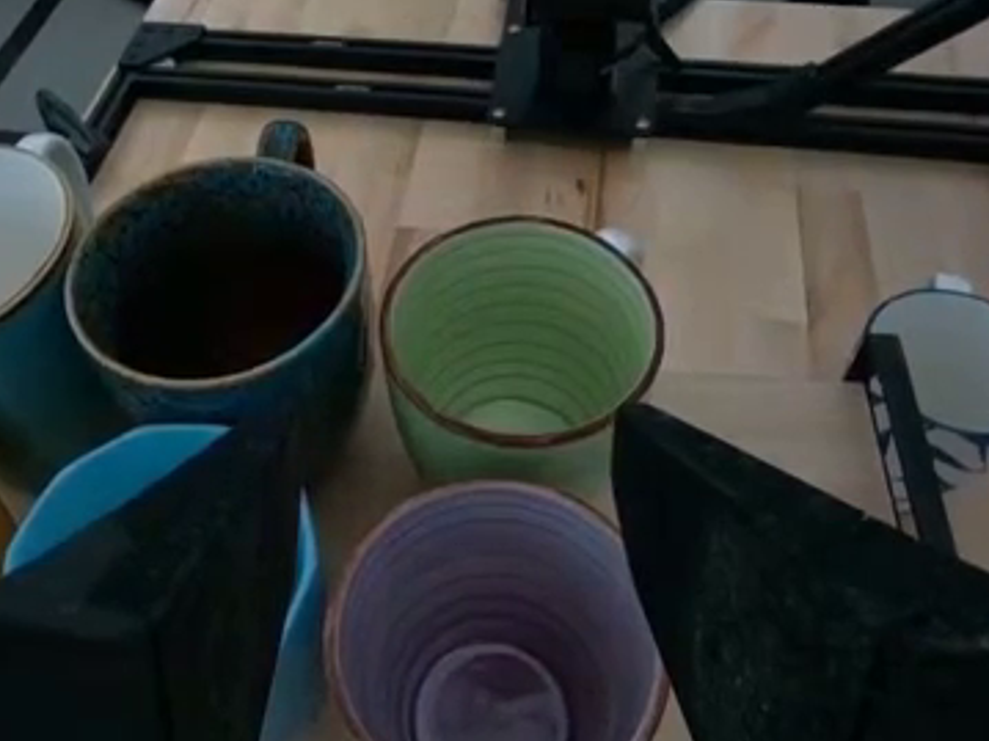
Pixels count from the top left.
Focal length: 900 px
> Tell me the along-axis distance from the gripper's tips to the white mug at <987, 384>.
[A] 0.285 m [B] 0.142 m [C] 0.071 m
[A]
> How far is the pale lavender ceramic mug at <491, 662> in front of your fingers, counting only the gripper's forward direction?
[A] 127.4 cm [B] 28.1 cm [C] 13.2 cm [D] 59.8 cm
[C]
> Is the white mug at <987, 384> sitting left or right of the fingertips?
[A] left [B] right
[B]
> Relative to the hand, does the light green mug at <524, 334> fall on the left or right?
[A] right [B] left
[A]
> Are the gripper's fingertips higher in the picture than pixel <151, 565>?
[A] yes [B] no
[A]
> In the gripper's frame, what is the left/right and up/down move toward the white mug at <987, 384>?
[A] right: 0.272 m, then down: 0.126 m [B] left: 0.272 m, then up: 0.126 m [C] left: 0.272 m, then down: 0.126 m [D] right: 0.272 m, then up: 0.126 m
[A]
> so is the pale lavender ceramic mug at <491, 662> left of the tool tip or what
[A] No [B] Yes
[A]
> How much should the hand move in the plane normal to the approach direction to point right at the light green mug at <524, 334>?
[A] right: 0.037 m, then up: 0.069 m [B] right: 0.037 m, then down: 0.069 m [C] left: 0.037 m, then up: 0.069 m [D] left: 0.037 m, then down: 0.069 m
[B]
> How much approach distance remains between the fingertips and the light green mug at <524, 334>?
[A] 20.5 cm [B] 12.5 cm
[A]
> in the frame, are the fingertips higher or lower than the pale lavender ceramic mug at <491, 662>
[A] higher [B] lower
[A]
